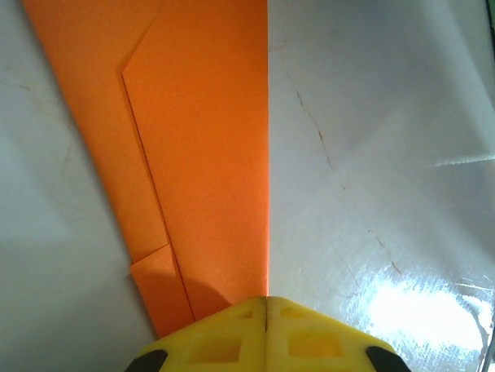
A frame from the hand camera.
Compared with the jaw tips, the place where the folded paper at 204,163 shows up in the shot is higher.
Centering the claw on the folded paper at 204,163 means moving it 0.6 inches left and 1.7 inches up.
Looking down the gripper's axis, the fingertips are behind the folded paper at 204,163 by 0.4 inches.
